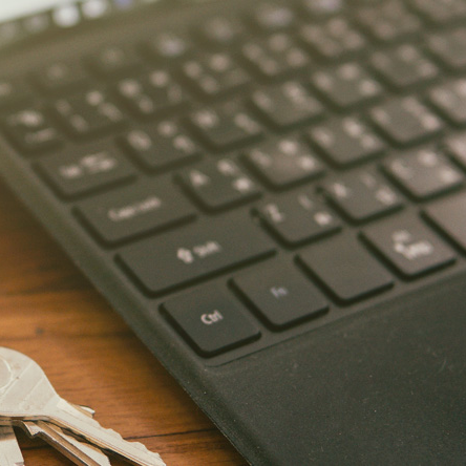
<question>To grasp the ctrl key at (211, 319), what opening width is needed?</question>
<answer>1.3 centimeters wide.</answer>
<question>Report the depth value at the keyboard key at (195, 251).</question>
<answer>It's about 22.1 centimeters away.</answer>
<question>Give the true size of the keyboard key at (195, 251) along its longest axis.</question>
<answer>Somewhere around 2.8 centimeters.</answer>
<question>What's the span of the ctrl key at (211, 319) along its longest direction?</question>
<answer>Roughly 1.8 centimeters at its longest.</answer>
